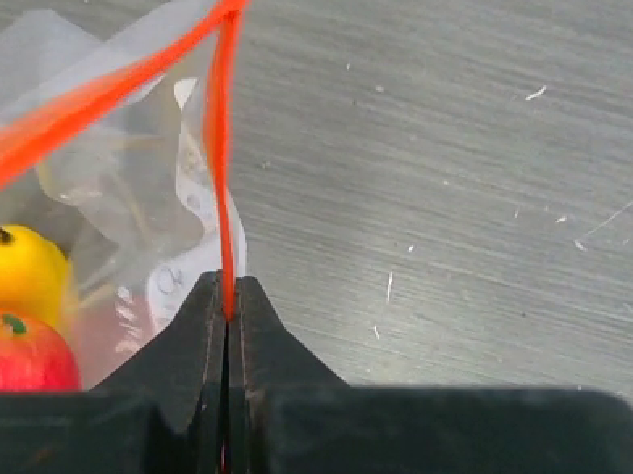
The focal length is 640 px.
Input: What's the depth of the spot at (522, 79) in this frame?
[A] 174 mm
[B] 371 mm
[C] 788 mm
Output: [B]
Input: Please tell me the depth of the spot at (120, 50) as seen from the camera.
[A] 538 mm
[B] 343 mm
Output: [B]
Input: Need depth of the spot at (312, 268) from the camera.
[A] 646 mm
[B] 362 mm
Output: [B]
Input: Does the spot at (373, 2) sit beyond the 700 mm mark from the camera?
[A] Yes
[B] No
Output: [B]
